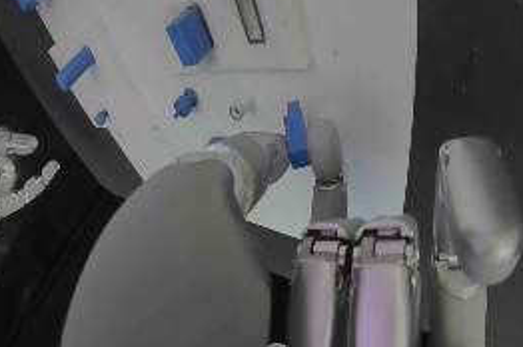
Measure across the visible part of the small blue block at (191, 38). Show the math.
Actual size ≈ 2.2 cm
Edge pixels: (181, 16), (201, 59)
Size in pixels = √((201 − 181)² + (59 − 16)²) = 47 px
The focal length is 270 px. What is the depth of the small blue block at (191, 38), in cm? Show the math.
Distance = focal length × actual size / size in pixels = 270 × 2.2 / 47 = 12.6 cm
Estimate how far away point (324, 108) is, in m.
0.154
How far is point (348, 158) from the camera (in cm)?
17.2
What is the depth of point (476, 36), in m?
0.092
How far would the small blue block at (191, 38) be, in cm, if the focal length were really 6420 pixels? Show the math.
Distance = focal length × actual size / size in pixels = 6420 × 2.2 / 47 = 300.5 cm
